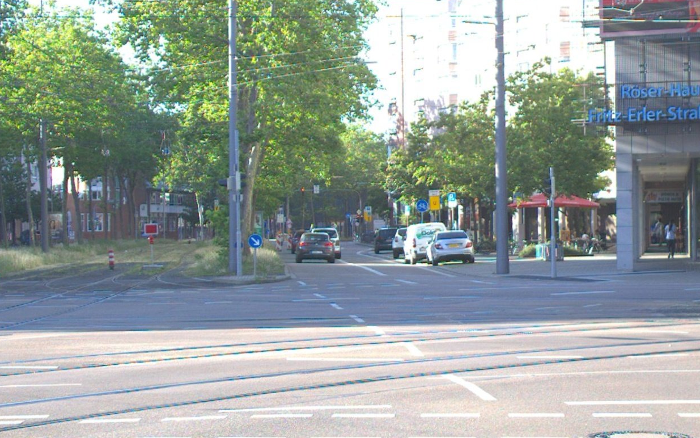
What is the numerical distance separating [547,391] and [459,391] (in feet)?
2.94

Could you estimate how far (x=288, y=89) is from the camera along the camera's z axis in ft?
246

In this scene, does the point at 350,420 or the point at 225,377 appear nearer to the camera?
the point at 350,420

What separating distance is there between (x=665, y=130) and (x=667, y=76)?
181 cm

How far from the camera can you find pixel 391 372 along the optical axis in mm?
21219

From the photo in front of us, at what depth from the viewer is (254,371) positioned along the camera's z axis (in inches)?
848

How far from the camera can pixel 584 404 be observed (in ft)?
55.4

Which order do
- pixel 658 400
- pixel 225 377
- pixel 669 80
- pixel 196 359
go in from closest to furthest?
pixel 658 400
pixel 225 377
pixel 196 359
pixel 669 80

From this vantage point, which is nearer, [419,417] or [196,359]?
[419,417]

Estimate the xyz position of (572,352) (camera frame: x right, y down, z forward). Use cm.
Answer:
(278, 165, 2420)

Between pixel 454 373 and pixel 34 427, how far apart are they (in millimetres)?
6394

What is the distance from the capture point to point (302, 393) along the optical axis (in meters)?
18.7

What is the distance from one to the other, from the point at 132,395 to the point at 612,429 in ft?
18.6

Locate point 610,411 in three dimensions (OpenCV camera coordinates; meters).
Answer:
(2.21, 1.62, 16.36)

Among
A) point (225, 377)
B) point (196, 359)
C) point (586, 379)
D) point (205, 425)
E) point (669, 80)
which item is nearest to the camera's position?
point (205, 425)

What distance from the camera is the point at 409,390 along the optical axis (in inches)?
742

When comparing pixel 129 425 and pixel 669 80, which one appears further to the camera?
pixel 669 80

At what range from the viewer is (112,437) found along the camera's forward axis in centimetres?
1474

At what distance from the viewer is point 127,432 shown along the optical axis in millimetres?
15405

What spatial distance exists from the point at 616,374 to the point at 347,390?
2.97m

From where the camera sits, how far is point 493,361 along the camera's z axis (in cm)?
2268

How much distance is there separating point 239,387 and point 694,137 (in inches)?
1822

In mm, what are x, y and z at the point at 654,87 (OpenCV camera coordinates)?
(9861, -4218, 62730)
